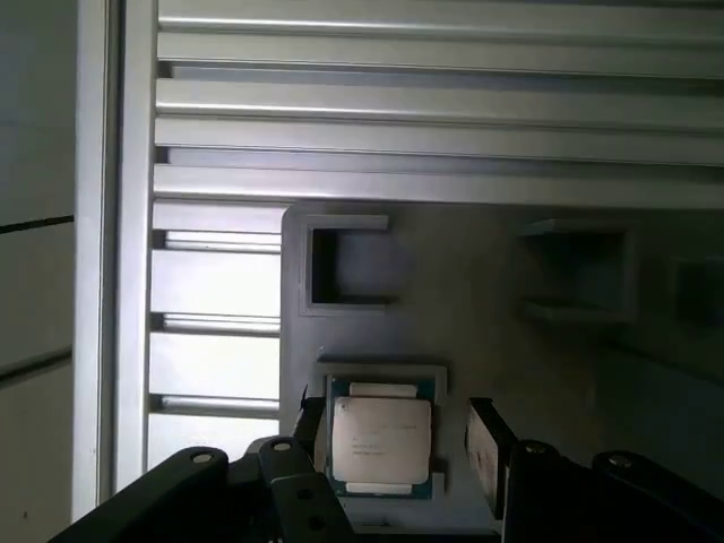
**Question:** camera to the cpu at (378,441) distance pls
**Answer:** about 19 cm

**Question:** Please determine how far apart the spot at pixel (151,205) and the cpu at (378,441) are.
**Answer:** about 15 cm

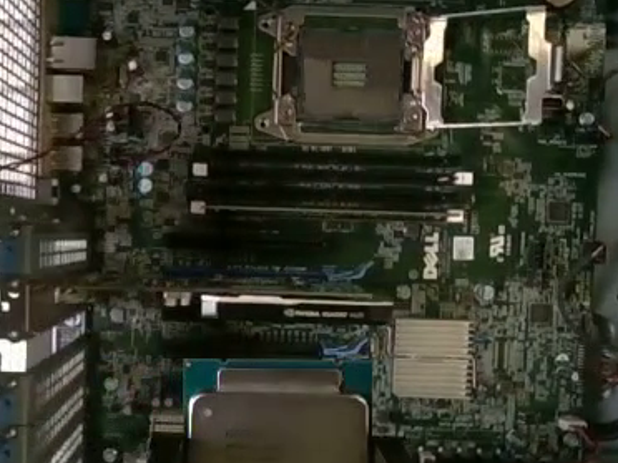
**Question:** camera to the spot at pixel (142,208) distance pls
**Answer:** about 37 cm

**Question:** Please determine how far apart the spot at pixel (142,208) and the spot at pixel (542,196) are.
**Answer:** about 23 cm

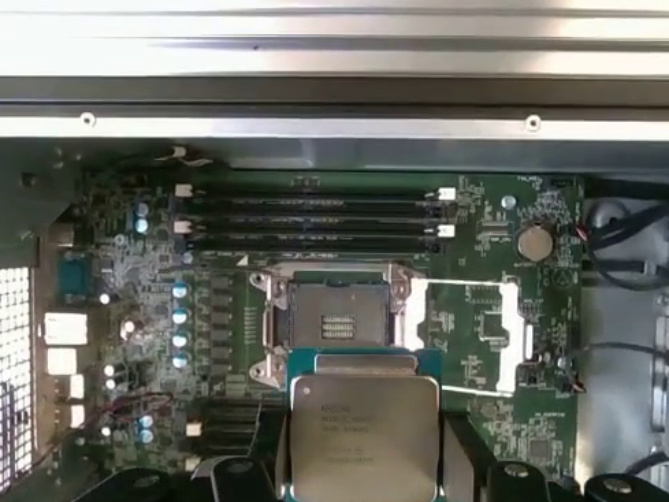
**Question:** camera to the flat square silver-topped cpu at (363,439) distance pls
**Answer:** about 16 cm

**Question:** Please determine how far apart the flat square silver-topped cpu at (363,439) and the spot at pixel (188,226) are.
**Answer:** about 18 cm

